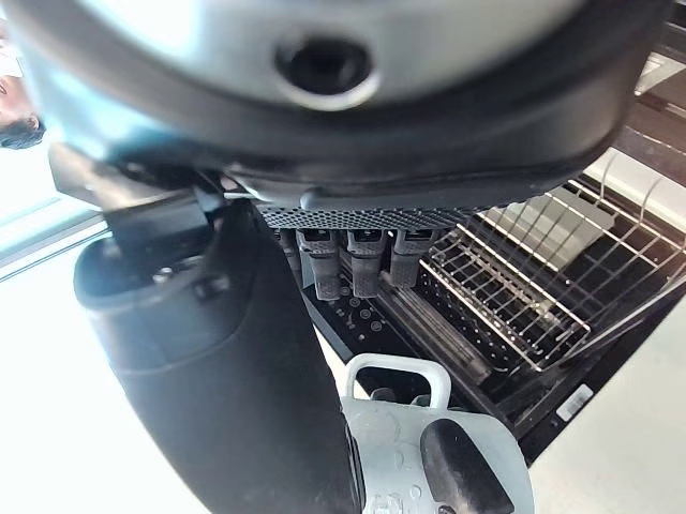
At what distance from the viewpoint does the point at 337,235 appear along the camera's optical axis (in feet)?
0.482

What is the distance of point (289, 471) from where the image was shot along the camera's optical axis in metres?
0.074

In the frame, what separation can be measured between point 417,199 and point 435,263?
1.652ft

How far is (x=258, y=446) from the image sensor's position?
0.067 m

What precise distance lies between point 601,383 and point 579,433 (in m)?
0.071

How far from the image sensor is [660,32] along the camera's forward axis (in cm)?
4.2

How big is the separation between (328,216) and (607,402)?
1.483 ft

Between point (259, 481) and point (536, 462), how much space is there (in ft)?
1.295

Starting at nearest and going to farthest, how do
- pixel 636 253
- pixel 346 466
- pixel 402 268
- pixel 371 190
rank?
pixel 371 190, pixel 346 466, pixel 402 268, pixel 636 253

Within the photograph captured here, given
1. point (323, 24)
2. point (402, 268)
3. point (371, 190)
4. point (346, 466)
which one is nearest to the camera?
point (323, 24)

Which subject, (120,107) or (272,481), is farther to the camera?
(272,481)

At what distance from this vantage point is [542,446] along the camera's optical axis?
35.7 cm

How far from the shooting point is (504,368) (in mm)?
428

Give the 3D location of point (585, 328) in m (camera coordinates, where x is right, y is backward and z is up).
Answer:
(0.327, -0.434, -0.079)

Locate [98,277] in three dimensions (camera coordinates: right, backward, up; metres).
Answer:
(-0.038, -0.051, -0.001)

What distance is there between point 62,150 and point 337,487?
0.328 feet

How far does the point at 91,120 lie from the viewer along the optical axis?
0.046 meters

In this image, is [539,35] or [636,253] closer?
[539,35]

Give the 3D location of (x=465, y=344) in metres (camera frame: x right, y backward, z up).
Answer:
(0.174, -0.454, -0.106)

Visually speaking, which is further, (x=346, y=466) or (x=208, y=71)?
(x=346, y=466)

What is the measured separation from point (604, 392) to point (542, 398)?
67 millimetres

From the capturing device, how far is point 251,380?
6.1 centimetres

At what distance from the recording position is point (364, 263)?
6.65 inches
